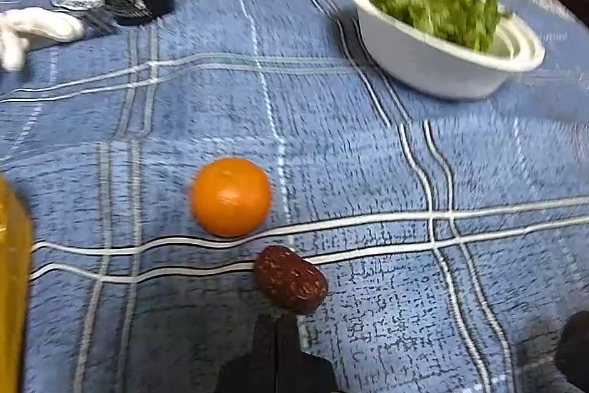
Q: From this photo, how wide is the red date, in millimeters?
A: Width-wise, the red date comes in at 21 millimetres.
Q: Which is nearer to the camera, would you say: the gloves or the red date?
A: Of the gloves and the red date, nearest the camera position is the red date.
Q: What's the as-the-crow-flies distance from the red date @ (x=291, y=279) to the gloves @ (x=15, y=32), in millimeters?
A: The straight-line distance between the red date and the gloves is 279 millimetres.
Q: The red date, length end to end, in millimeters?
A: At full length, the red date measures close to 32 millimetres.
